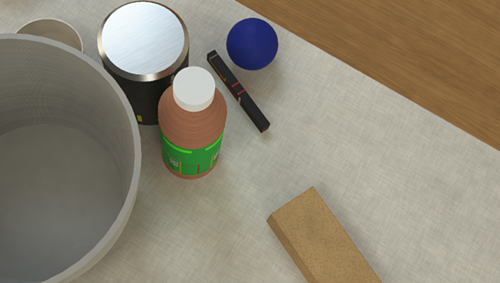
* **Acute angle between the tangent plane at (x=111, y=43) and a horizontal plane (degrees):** 0
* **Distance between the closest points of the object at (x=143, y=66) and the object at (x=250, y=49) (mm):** 45
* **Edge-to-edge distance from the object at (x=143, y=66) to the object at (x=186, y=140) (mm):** 9
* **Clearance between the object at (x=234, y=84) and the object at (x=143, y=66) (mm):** 29
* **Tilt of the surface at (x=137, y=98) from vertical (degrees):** 0
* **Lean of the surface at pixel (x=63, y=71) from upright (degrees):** 7
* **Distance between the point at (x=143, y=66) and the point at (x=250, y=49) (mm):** 126
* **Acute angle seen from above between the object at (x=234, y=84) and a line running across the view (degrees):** 54
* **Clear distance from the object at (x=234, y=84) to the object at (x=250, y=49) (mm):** 7
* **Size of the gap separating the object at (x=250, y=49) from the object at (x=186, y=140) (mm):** 67
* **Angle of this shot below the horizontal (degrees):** 70
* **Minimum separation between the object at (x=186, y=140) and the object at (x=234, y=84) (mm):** 41
